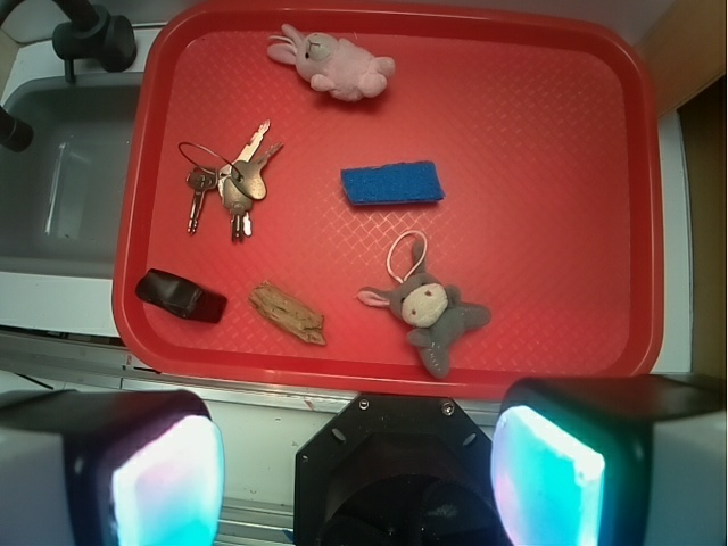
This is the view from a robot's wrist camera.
If the robot was trying to centre the box at (180,296), did its aim overshoot to the left?
=> no
If the photo were a map with north at the top, would the pink plush rabbit be south of the grey plush mouse?
=> no
If y increases upward from the bottom of the image, is the y of the grey plush mouse minus the y of the pink plush rabbit positive or negative?
=> negative
